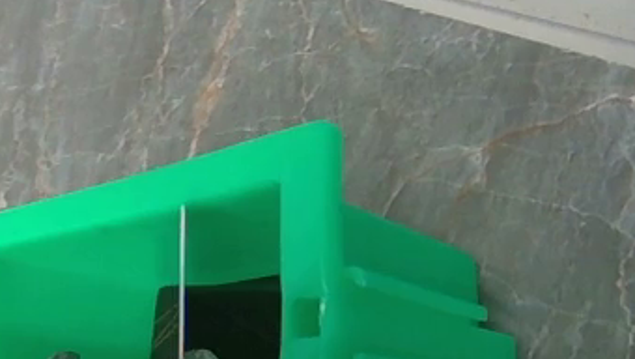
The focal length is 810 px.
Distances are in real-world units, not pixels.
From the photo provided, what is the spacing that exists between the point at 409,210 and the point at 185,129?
95mm

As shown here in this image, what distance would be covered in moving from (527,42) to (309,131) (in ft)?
0.297

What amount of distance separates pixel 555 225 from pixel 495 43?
5.1 centimetres

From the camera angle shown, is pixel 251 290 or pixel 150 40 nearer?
pixel 251 290

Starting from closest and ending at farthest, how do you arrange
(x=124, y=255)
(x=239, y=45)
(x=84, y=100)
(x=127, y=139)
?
(x=124, y=255) → (x=239, y=45) → (x=127, y=139) → (x=84, y=100)

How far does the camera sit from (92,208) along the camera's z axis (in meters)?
0.178

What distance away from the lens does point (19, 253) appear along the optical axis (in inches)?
7.80

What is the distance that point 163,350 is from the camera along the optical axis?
233 mm

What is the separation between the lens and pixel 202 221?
0.170 metres

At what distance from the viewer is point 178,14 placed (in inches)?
11.80

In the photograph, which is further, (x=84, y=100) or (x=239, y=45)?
(x=84, y=100)

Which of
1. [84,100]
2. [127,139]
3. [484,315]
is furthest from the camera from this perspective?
[84,100]

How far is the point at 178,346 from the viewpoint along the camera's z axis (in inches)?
9.00

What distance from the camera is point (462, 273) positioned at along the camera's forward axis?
197 mm

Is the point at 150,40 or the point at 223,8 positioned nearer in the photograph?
the point at 223,8

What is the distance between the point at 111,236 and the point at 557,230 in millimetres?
103

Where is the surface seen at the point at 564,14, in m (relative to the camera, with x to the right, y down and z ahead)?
(0.070, -0.048, 0.266)

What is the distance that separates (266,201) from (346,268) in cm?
2.6

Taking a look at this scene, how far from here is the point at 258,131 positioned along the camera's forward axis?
10.30 inches

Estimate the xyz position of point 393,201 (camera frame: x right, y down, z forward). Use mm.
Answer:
(19, 6, 226)

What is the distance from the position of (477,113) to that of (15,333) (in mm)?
133

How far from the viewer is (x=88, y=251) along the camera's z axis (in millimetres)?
197

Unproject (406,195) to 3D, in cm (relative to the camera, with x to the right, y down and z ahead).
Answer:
(2.2, 0.5, 22.4)
